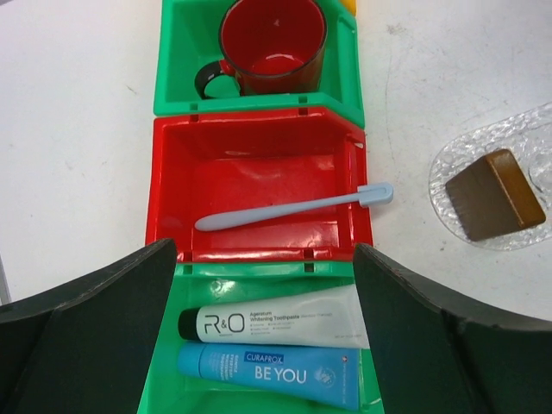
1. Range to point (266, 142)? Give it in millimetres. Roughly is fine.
311
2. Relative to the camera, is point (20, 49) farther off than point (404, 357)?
Yes
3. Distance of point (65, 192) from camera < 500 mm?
Yes
